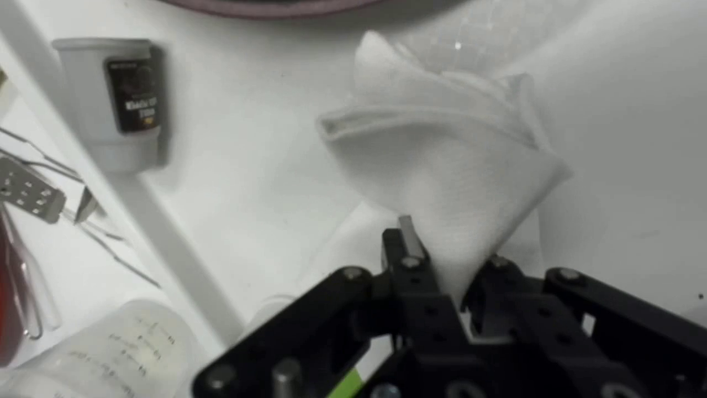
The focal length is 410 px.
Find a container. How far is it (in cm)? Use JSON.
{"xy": [110, 105], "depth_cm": 21.0}
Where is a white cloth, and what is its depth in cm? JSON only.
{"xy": [442, 154], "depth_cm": 14.2}
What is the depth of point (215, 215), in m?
0.254
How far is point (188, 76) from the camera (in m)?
0.235
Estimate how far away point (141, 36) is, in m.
0.234
